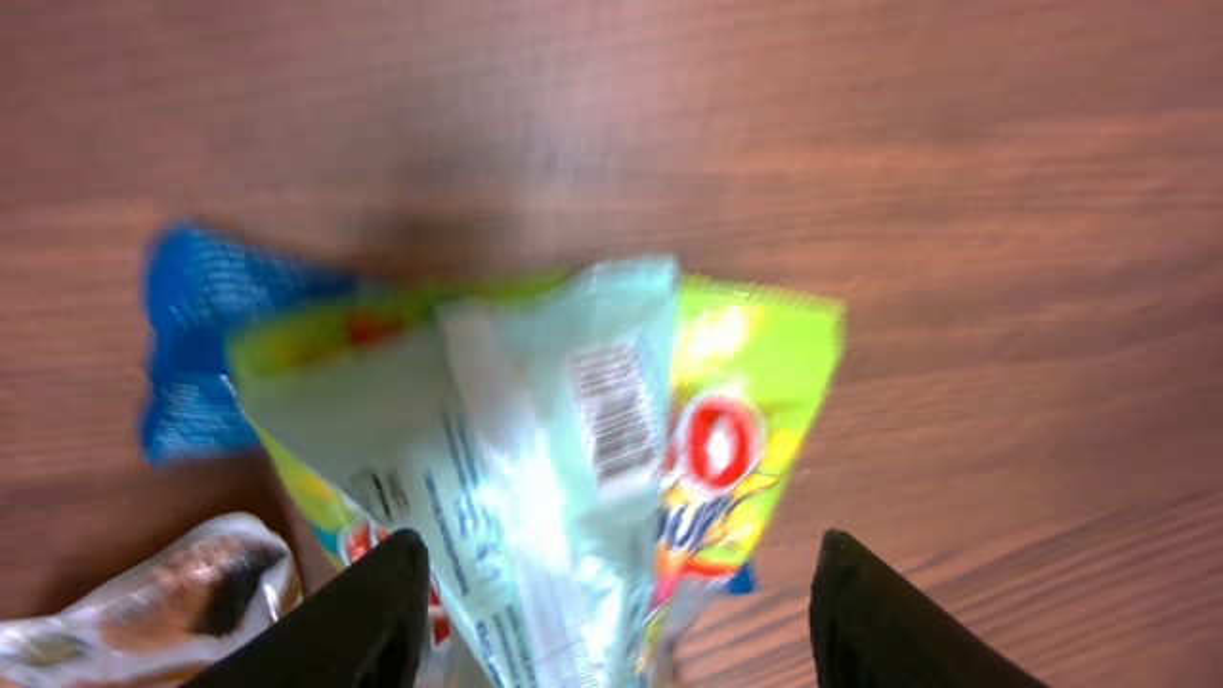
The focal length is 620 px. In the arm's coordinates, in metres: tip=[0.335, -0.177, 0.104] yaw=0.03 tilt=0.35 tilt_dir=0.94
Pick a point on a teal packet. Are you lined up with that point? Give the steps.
Teal packet: pixel (482, 427)
Where the gripper would land: (581, 503)
Error right in the picture ≈ -0.018 m
Error up in the picture ≈ 0.016 m
Picture right, in the arm's axes = (cos(yaw), sin(yaw)) = (cos(0.03), sin(0.03)) = (1.000, 0.030)
Picture up, in the arm's axes = (-sin(yaw), cos(yaw)) = (-0.030, 1.000)
Move = error right · picture right + error up · picture up = -0.018 · (1.000, 0.030) + 0.016 · (-0.030, 1.000) = (-0.018, 0.015) m
Target = tip + move = (0.335, -0.177) + (-0.018, 0.015) = (0.317, -0.162) m
Length of the move = √((-0.018)² + 0.015²) = 0.023 m
Lined up (within 0.02 m)? 0.023 ≥ 0.02, so no
